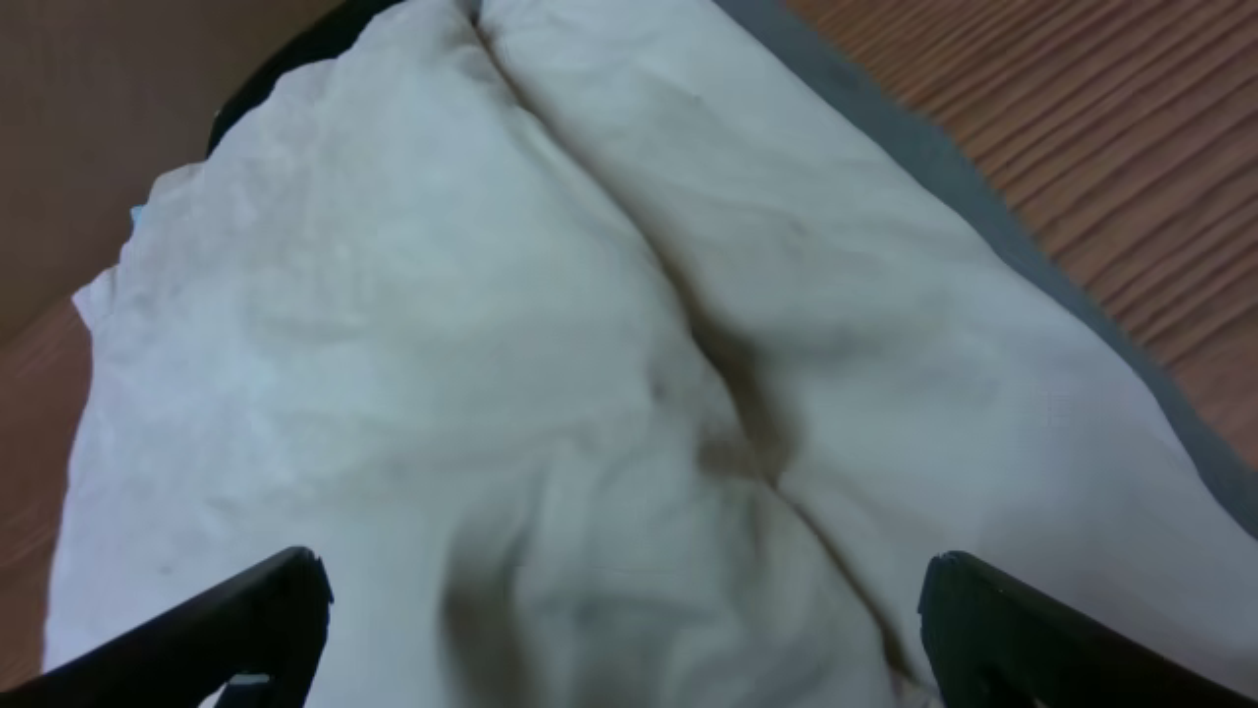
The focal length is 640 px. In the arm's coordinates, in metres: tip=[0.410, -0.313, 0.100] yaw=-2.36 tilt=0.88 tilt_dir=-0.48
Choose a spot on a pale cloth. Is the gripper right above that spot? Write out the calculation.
Pale cloth: pixel (417, 295)
Going straight down, the gripper lands at: (676, 592)
Offset right in the image ~ -0.067 m
Offset up in the image ~ 0.072 m
Image right, in the arm's axes = (cos(yaw), sin(yaw)) = (cos(-2.36), sin(-2.36)) = (-0.710, -0.704)
Image up, in the arm's axes = (-sin(yaw), cos(yaw)) = (0.704, -0.710)
Move = offset right * image right + offset up * image up = -0.067 * (-0.710, -0.704) + 0.072 * (0.704, -0.710) = (0.098, -0.004) m
New position = tip + move = (0.410, -0.313) + (0.098, -0.004) = (0.508, -0.317) m
Distance to move = sqrt(0.098**2 + (-0.004)**2) = 0.098 m
Lined up (within 0.02 m)? 0.098 >= 0.02, so no
